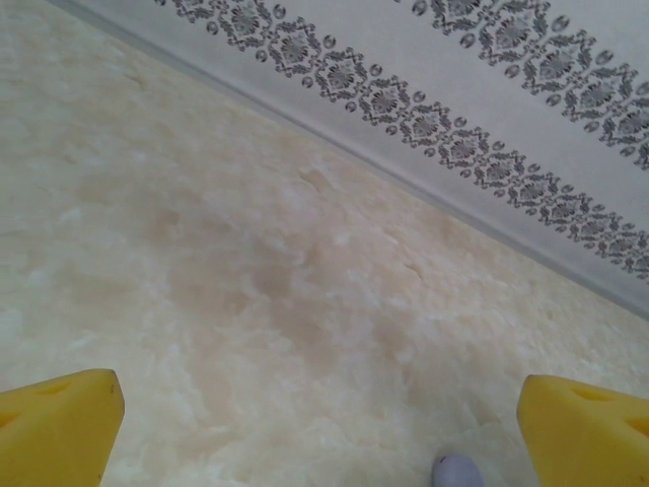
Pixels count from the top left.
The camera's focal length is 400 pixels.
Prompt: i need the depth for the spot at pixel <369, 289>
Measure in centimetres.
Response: The depth is 42.4 cm.

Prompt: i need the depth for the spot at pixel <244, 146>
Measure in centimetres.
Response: The depth is 44.0 cm.

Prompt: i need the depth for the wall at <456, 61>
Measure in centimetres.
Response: The depth is 41.8 cm.

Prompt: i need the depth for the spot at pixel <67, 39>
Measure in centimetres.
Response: The depth is 40.2 cm.

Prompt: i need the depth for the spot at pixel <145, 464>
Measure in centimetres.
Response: The depth is 27.0 cm.

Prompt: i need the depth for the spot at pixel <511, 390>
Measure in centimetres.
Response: The depth is 44.7 cm.

